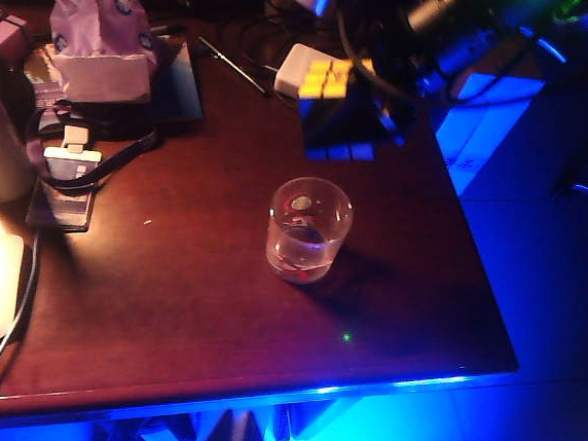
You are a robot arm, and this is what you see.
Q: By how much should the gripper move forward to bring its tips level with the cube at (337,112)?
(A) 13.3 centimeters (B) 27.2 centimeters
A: B
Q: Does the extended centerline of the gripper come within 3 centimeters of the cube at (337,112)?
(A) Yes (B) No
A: B
